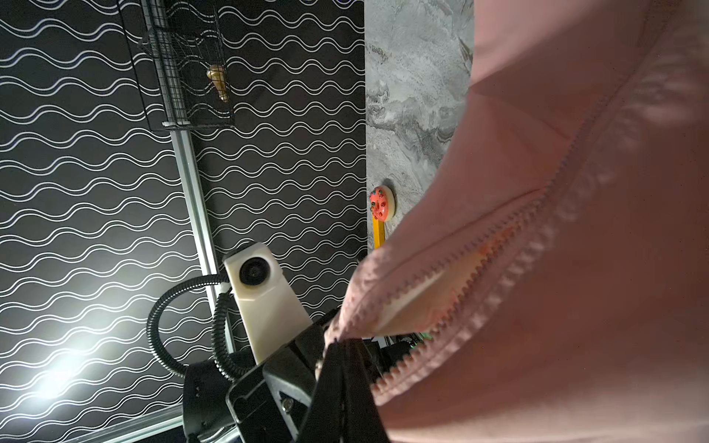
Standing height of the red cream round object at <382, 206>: 0.030 m
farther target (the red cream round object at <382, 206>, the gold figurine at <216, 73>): the red cream round object
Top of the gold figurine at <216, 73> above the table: 0.292 m
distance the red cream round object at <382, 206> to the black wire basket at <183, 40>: 0.484 m
